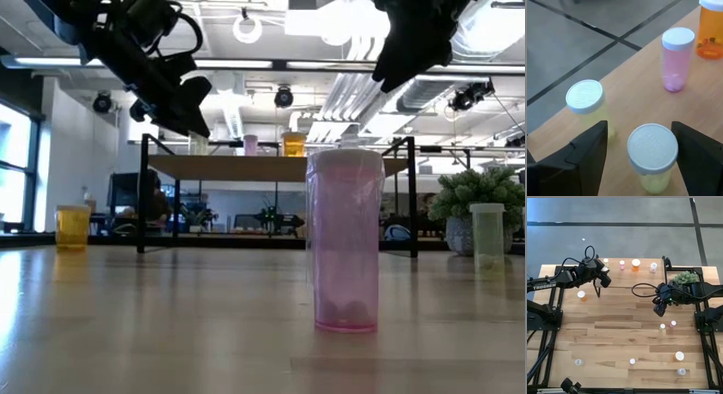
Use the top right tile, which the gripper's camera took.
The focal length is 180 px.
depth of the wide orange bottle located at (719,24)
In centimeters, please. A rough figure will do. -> 18 centimetres
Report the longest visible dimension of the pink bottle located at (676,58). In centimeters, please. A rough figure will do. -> 6 centimetres
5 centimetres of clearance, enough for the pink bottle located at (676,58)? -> yes
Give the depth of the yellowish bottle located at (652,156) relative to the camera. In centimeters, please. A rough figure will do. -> 8 centimetres
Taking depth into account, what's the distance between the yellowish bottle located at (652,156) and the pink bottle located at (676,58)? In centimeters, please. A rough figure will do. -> 10 centimetres
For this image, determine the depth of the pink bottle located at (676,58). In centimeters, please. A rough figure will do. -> 16 centimetres
